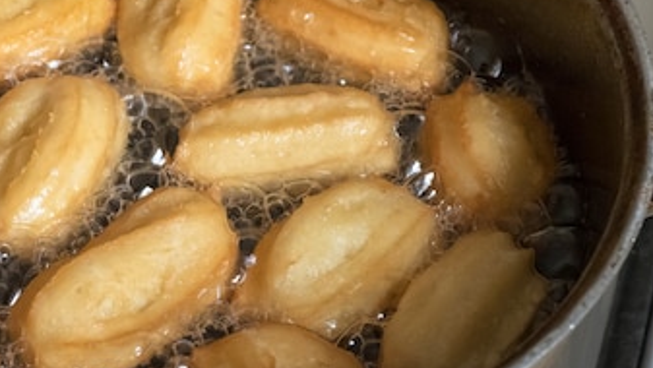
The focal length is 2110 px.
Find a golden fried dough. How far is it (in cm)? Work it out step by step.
Location: (128, 287)
Edge pixels: (26, 359), (225, 217)
Apparent size = sqrt((225 - 26)**2 + (359 - 217)**2) = 244 px
Actual size ~ 6.7 cm
Depth = focal length * actual size / apparent size = 2110 * 6.7 / 244 = 57.9 cm
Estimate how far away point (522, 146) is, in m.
0.610
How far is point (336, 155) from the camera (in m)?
0.610
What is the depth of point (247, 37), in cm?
65.3
